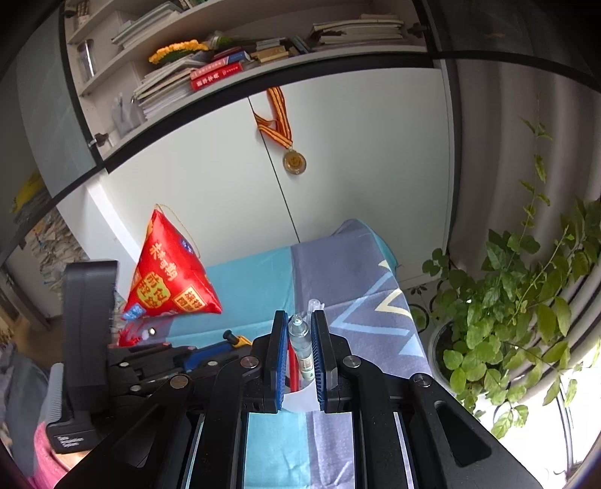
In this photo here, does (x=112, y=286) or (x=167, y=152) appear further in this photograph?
(x=167, y=152)

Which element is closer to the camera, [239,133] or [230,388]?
[230,388]

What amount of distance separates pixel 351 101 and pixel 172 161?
1.586 feet

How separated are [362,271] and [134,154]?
66.9cm

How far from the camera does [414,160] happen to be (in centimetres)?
55.6

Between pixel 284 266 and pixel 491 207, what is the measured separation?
0.624 m

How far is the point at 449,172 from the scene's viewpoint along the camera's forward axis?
0.574 meters

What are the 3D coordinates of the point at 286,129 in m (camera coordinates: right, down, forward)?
(-0.028, -0.302, 0.490)

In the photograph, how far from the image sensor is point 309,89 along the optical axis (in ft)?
1.434

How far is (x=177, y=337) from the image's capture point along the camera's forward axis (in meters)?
0.360

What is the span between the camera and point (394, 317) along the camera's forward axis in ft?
0.945

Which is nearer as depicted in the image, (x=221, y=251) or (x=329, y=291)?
(x=329, y=291)

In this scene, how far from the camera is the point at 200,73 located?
39.2cm

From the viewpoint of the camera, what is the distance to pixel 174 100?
0.458 m

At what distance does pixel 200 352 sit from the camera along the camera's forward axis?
0.547 ft

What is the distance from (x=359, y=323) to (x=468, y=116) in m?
0.668

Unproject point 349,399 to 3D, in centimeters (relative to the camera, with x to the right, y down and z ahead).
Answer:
(1.7, 4.8, 6.7)
